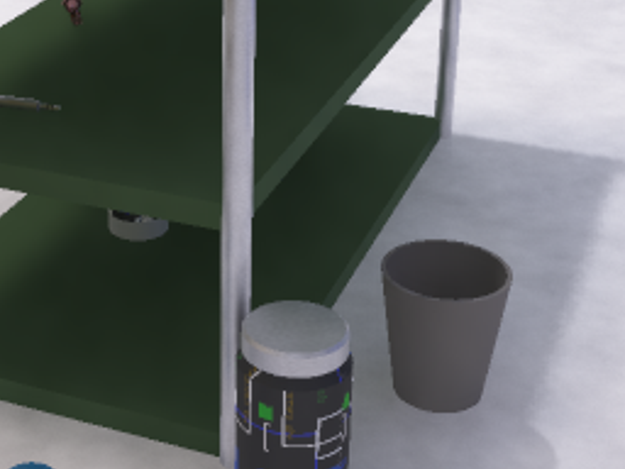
<question>Under 1800 millimetres from the camera, the cup seen at (440, 330)?
1) No
2) Yes</question>
<answer>2) Yes</answer>
<question>depth from camera for the jar seen at (294, 416)
1) 1037 millimetres
2) 736 millimetres</question>
<answer>2) 736 millimetres</answer>
<question>Now find how far the cup seen at (440, 330) is from the surface at (257, 348).
1) 157 millimetres
2) 277 millimetres
3) 489 millimetres</question>
<answer>1) 157 millimetres</answer>
